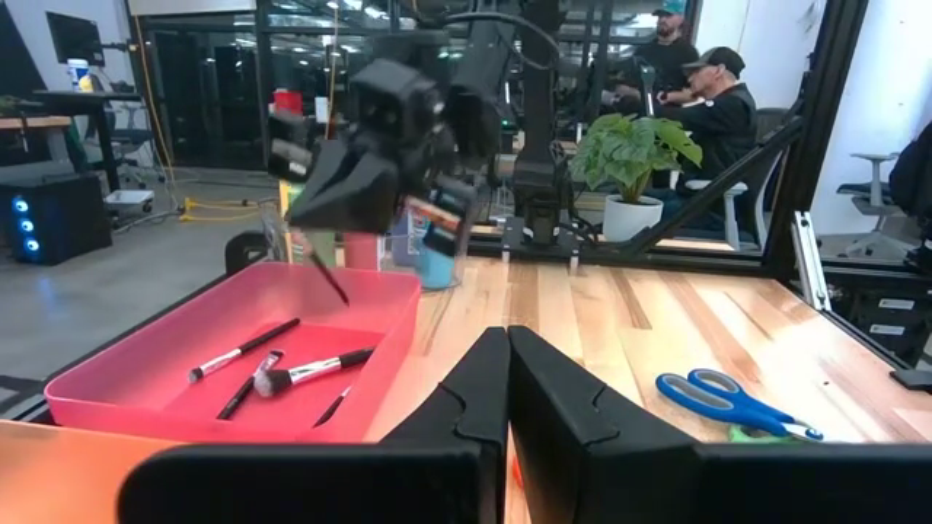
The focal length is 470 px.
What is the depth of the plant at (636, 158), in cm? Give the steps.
Actual size ≈ 13.7 cm
Opposite edges: (622, 197), (651, 118)
Apparent size = sqrt((651 - 622)^2 + (197 - 118)^2) = 84 px
Depth = focal length * actual size / apparent size = 470 * 13.7 / 84 = 76.7 cm
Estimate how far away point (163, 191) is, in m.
4.568
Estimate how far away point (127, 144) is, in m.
4.114
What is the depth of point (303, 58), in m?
4.412
